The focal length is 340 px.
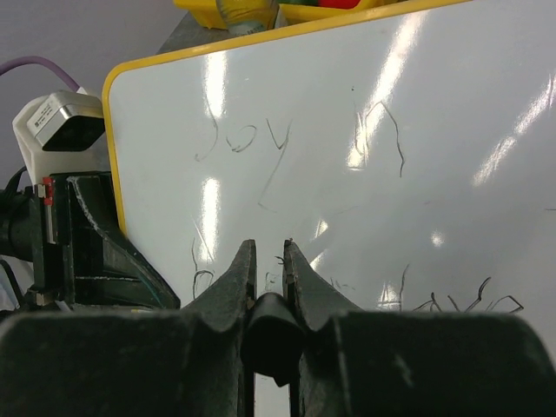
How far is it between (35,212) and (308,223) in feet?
0.65

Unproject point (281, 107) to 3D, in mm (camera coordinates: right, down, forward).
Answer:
(3, -61, 203)

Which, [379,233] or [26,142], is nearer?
[379,233]

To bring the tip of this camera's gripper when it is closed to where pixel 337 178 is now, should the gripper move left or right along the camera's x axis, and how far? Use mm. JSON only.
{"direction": "right", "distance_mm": 38}

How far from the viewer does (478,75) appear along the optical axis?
165 millimetres

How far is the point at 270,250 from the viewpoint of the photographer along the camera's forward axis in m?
0.22

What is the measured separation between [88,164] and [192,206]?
0.370 ft

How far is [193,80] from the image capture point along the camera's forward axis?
0.726 feet

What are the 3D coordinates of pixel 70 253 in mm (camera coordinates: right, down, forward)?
(-153, 33, 251)

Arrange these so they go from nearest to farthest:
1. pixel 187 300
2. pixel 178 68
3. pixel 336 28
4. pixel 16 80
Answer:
1. pixel 336 28
2. pixel 178 68
3. pixel 187 300
4. pixel 16 80

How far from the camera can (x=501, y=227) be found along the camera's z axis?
0.564ft

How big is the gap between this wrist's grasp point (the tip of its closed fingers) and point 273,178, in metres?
0.07

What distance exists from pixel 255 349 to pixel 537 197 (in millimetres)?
160

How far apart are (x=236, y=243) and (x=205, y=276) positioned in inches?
1.49

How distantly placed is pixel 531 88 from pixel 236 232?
17.8 centimetres

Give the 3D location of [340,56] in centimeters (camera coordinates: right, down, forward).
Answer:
(3.6, -8.4, 18.7)

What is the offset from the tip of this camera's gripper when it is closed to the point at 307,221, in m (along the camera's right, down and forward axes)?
(0.022, -0.010, 0.060)

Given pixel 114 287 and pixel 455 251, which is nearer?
pixel 455 251

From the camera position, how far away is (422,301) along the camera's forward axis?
0.19 meters

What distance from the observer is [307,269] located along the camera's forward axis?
0.11m

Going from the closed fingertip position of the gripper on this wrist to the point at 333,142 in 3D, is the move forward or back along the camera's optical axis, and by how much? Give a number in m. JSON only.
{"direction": "forward", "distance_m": 0.046}

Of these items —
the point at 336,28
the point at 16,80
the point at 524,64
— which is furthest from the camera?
the point at 16,80

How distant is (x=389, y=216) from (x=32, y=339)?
0.593 ft

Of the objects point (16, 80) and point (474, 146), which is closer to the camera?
point (474, 146)

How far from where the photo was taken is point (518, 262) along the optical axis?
171 millimetres

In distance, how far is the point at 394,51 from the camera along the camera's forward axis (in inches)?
6.95

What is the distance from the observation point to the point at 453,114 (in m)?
0.17
